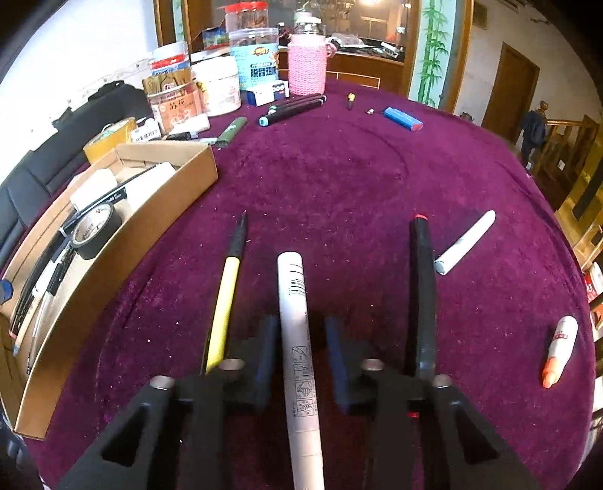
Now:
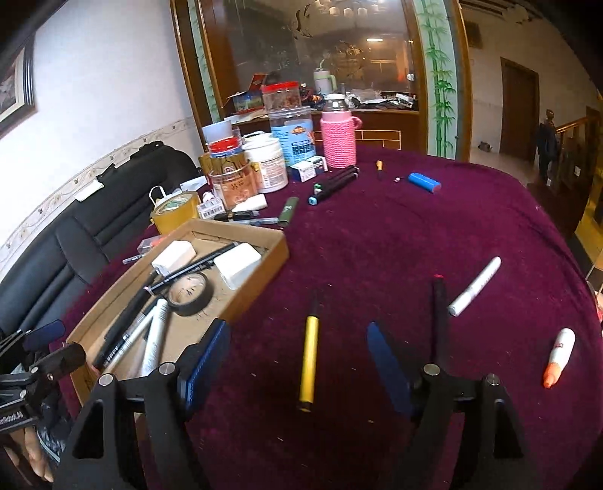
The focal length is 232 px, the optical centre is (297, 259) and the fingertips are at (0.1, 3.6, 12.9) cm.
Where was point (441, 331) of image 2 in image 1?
[424, 288]
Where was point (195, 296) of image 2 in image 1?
[97, 232]
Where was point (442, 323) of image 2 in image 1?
[425, 278]
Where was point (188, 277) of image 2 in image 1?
[97, 210]
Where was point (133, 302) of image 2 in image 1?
[47, 247]
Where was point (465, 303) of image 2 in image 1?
[456, 259]
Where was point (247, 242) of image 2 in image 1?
[169, 161]
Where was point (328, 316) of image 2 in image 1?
[257, 256]
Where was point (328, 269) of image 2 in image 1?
[265, 193]
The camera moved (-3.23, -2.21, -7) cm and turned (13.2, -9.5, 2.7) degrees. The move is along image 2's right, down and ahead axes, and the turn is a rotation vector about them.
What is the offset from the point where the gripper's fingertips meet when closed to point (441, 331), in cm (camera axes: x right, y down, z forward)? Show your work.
In image 1: (424, 288)
Lens distortion: too large to triangulate
Depth by eye ~ 17.3 cm
Right of the camera ~ 13.0 cm
Down from the camera ~ 6.4 cm
Offset = (right, down, depth) - fingertips = (13.0, 6.4, 17.3) - (0.1, 3.6, 12.9) = (12.9, 2.8, 4.4) cm
Between the fingers? no
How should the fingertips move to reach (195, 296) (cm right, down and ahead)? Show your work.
In image 1: (97, 232)
Lens distortion: too large to triangulate
Depth by eye ~ 25.6 cm
Right of the camera ~ -12.2 cm
Down from the camera ~ 4.4 cm
Offset = (right, down, depth) - fingertips = (-12.2, 4.4, 25.6) - (0.1, 3.6, 12.9) = (-12.3, 0.8, 12.7) cm
Between the fingers? no
